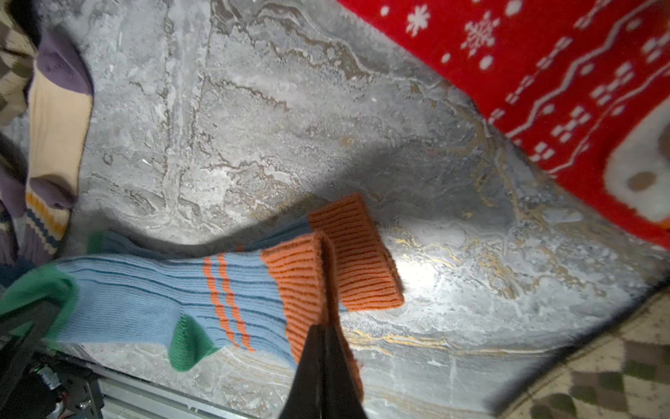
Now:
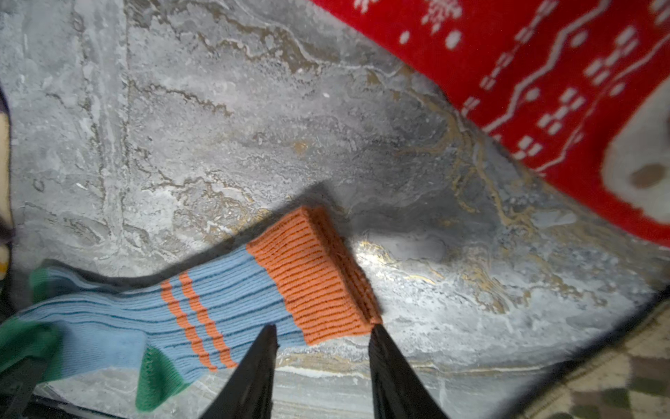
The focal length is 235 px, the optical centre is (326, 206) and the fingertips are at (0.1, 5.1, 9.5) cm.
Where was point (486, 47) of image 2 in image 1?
[513, 70]
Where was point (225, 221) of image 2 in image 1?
[272, 200]
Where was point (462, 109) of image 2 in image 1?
[489, 118]
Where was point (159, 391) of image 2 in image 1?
[194, 353]
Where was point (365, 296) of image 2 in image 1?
[391, 275]
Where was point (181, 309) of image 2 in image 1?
[216, 286]
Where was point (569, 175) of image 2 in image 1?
[576, 178]
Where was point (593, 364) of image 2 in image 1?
[591, 347]
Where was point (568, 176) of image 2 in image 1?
[575, 178]
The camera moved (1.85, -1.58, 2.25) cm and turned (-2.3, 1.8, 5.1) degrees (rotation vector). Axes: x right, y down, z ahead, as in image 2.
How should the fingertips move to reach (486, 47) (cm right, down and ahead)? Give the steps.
In image 1: (513, 70)
Lens distortion: small
With the camera's turn undone = (513, 70) rotated by (2.3, -1.8, -5.1) degrees = (493, 45)
Parallax in x = 493 - 486 = 7 px, too small to triangulate
Depth by eye ≈ 8.8 cm
Right of the camera ≈ 6.0 cm
Down from the camera ≈ -5.6 cm
Offset = (right, down, depth) - fingertips = (6.0, -5.6, 8.8) - (0.1, 5.1, 9.5) = (5.9, -10.7, -0.7) cm
Between the fingers? no
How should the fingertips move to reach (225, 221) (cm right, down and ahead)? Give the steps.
In image 1: (272, 200)
Lens distortion: small
With the camera's turn undone = (272, 200) rotated by (2.3, -1.8, -5.1) degrees = (263, 196)
Parallax in x = 263 - 225 = 38 px
Pixels from centre = 263 - 326 = -63 px
Depth = (focal length * move right - pixels from centre * move ahead) / parallax = (235 * 1.85 - (-63) * 2.25) / 38 = (434.75 - (-141.75)) / 38 = 576.5 / 38 = 15.2 cm
Right of the camera = (x - centre x) * depth / focal length = (225 - 326) * 15.2 / 235 = -6.5 cm
Down from the camera = (y - centre y) * depth / focal length = (221 - 206) * 15.2 / 235 = 1.0 cm
Offset = (right, down, depth) - fingertips = (-6.5, 1.0, 15.2) - (0.1, 5.1, 9.5) = (-6.6, -4.1, 5.7) cm
Between the fingers? no
